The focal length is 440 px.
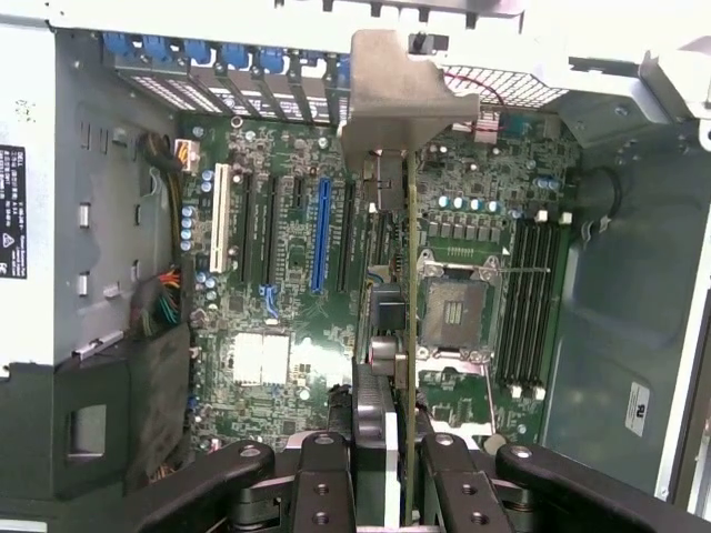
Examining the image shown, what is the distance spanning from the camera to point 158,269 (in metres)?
0.334

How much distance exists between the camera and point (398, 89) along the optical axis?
94mm

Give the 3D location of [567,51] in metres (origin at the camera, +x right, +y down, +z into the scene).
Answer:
(0.107, -0.111, 0.217)

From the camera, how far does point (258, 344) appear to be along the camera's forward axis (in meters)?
0.366

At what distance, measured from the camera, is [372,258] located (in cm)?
36.0

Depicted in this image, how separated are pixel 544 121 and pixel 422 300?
6.57 inches

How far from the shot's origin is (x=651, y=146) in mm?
262

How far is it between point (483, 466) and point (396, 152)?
82 millimetres

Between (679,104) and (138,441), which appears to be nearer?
(679,104)

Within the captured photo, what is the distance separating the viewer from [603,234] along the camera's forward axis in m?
0.320

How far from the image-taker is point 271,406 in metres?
0.376

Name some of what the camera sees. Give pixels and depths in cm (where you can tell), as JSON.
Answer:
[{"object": "socket", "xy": [450, 312], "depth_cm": 36.8}, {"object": "motherboard", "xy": [279, 279], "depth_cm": 36.3}, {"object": "gpu", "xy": [410, 279]}]

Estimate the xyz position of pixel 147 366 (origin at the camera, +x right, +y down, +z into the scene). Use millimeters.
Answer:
(-130, 60, 273)

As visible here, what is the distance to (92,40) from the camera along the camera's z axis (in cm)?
22.8

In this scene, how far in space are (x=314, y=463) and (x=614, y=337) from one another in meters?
0.272

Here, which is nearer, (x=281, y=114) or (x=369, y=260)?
(x=281, y=114)

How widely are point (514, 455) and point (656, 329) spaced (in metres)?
0.206

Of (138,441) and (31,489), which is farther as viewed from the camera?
(138,441)
